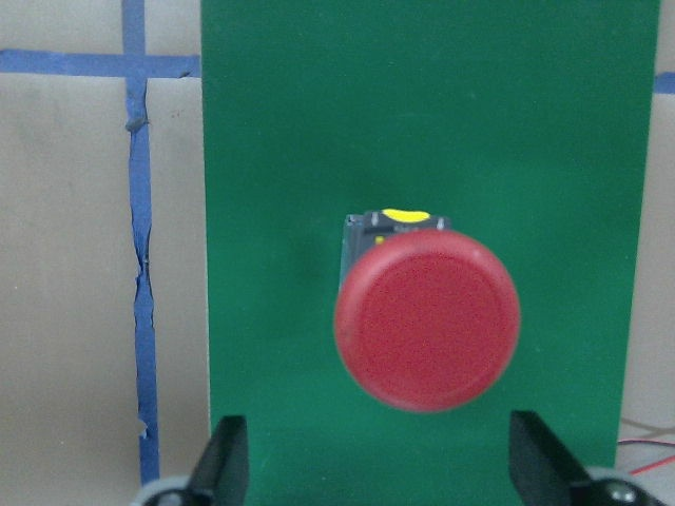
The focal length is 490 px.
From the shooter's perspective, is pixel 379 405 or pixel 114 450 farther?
pixel 114 450

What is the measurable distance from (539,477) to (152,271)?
0.19 m

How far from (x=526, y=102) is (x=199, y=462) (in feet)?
0.48

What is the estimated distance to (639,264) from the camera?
0.25 metres

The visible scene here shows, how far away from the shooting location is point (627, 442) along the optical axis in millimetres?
258

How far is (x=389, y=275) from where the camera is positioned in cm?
14.1

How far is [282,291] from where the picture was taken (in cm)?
17.0

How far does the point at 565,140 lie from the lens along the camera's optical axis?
0.545 feet

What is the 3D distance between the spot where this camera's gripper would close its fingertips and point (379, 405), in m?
0.02

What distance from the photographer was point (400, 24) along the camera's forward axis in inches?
6.28

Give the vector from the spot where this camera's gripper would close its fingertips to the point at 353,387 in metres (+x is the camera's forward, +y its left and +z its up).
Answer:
(0.016, 0.007, 0.009)

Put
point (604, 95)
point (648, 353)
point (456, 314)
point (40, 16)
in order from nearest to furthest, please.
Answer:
1. point (456, 314)
2. point (604, 95)
3. point (40, 16)
4. point (648, 353)

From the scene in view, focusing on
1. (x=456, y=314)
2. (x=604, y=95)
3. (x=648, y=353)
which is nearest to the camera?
(x=456, y=314)

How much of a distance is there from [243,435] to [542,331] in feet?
0.36

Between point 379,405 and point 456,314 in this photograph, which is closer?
point 456,314

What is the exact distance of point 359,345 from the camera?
14.3 centimetres

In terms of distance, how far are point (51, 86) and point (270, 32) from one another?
0.13 m

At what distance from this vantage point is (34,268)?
0.781ft

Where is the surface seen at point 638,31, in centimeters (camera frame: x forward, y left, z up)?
(16.2, -9.9, 7.4)

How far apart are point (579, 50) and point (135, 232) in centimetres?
20.2

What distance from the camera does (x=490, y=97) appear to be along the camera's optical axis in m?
0.16

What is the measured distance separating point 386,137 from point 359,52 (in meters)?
0.03

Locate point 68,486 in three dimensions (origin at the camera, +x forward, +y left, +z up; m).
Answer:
(0.255, 0.142, -0.122)

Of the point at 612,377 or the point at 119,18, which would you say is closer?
the point at 612,377

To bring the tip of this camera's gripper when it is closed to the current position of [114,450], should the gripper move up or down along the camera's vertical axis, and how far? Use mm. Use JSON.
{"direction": "down", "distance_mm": 44}

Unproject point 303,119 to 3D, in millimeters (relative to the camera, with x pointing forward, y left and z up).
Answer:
(162, 12, 44)

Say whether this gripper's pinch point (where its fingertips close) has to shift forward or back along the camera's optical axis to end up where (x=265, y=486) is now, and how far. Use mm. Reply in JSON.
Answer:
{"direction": "forward", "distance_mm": 20}
